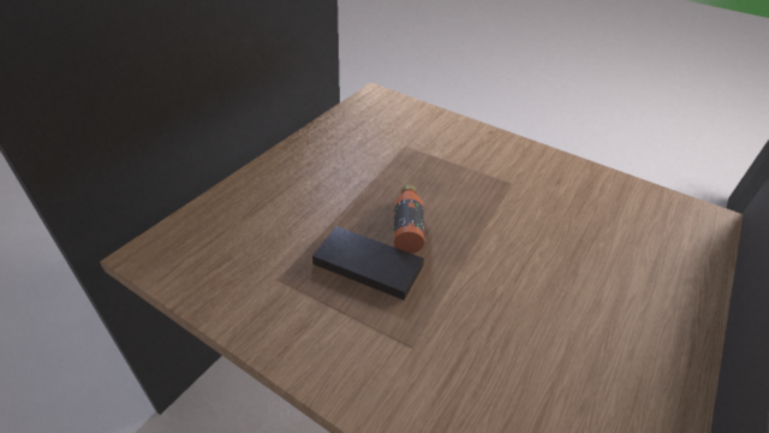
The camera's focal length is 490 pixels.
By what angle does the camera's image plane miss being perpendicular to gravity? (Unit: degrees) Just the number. 47
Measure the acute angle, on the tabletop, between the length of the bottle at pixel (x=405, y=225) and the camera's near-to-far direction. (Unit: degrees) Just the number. 0
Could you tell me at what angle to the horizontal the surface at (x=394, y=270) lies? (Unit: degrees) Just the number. 0
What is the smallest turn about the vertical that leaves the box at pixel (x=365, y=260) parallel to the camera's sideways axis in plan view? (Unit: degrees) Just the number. 25
